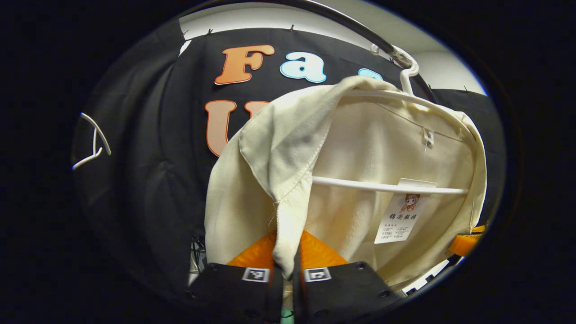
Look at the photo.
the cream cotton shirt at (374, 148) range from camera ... 10.9 cm
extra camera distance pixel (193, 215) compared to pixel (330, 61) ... 8.8 cm
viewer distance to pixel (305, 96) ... 10.4 cm
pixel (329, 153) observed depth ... 12.1 cm
